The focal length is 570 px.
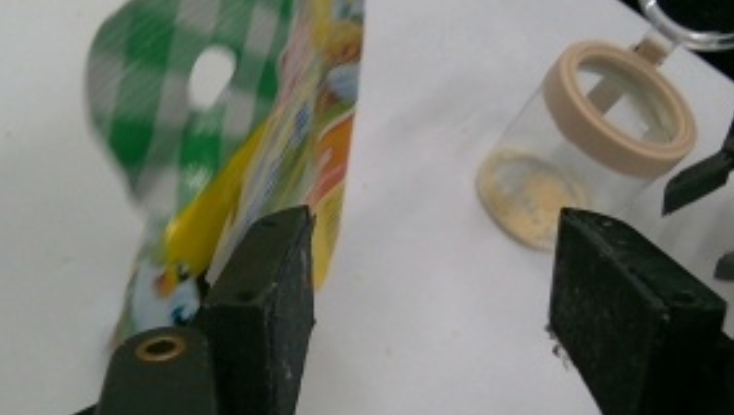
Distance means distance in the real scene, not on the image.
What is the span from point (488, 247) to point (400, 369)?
0.096 metres

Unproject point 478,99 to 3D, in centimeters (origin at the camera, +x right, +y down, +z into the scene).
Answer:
(7.7, -7.4, 39.4)

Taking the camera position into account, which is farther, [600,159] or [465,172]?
[465,172]

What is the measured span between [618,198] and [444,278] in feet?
0.325

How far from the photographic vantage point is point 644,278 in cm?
7.7

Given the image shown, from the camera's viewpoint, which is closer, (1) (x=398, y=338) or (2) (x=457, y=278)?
(1) (x=398, y=338)

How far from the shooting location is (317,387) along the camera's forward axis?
24.5cm

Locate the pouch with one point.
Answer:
(247, 102)

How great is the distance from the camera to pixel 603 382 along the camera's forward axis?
85 millimetres

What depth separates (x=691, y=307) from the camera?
2.73 inches

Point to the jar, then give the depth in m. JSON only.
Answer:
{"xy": [587, 143], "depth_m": 0.267}

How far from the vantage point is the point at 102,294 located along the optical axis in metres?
0.241

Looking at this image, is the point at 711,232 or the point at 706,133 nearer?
the point at 711,232

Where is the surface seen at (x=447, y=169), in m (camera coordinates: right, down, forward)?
(0.049, -0.023, 0.345)

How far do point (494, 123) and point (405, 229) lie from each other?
0.121 m

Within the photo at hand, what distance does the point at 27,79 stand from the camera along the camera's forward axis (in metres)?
0.292

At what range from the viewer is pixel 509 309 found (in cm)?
30.1

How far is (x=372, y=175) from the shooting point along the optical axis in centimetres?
32.5

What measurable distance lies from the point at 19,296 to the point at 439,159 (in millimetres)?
231
